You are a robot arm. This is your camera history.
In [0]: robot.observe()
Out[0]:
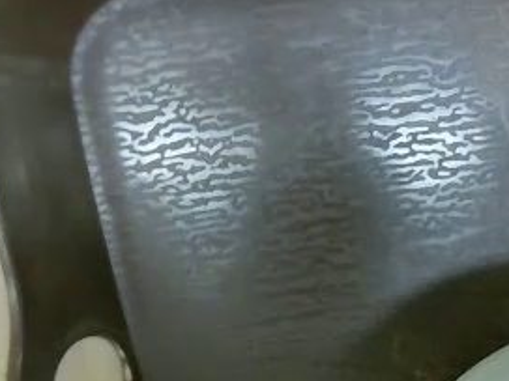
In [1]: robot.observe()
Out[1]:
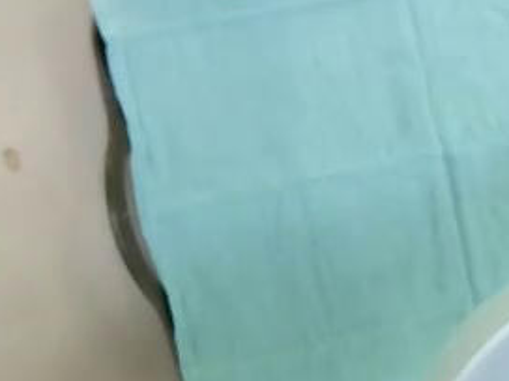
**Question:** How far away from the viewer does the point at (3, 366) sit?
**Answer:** 41.4 cm

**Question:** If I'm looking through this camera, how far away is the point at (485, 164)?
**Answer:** 42.2 cm

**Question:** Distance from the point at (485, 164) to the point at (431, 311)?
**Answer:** 10.2 cm

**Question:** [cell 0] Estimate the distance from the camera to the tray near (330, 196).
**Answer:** 17.1 cm

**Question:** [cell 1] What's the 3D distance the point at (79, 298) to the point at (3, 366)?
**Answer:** 7.1 cm

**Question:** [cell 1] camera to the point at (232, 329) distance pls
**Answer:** 42.6 cm

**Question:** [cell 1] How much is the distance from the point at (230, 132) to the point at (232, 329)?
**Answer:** 12.5 cm

